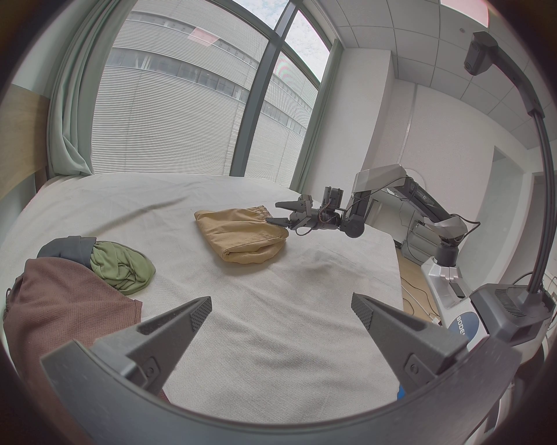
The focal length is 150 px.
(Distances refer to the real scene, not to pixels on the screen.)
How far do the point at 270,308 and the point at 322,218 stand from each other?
26.8cm

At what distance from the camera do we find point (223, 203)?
0.651m

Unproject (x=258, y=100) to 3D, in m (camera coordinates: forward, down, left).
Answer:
(1.213, -1.200, 0.194)

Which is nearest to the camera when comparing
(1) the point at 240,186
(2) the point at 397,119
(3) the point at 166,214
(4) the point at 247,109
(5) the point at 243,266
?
(5) the point at 243,266

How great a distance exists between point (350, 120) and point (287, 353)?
2.443 meters

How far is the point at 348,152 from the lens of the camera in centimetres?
184.6

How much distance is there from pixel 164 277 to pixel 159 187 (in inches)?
23.69

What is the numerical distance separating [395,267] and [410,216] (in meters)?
2.290

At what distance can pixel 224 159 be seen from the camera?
1382 mm

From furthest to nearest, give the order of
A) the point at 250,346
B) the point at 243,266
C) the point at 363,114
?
the point at 363,114, the point at 243,266, the point at 250,346

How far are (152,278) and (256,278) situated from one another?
21.2cm

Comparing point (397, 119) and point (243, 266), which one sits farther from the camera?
point (397, 119)

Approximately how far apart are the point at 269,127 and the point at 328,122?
0.962m

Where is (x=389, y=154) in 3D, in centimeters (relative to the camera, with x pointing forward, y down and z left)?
(205.9, -116.3, -189.8)

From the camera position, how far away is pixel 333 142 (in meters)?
1.909

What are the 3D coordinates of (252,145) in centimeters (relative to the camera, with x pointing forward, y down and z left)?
(148.7, -82.9, 27.8)

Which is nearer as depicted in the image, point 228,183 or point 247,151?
point 228,183

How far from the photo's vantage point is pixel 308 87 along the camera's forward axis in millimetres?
1665

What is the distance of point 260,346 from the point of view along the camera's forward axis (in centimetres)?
18.5

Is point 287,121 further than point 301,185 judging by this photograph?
No

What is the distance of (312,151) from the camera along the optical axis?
2.010 m

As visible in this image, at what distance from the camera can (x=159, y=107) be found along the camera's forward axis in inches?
27.89

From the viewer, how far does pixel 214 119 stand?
1.095 m
